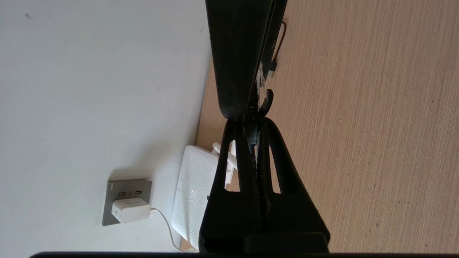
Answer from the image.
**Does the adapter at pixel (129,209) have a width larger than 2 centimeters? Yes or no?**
Yes.

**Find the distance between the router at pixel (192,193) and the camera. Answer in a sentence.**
The router at pixel (192,193) sits 49.3 centimeters from the camera.

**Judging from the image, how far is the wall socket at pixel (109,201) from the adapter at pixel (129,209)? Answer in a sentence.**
Going straight from the wall socket at pixel (109,201) to the adapter at pixel (129,209) covers 4.4 centimeters.

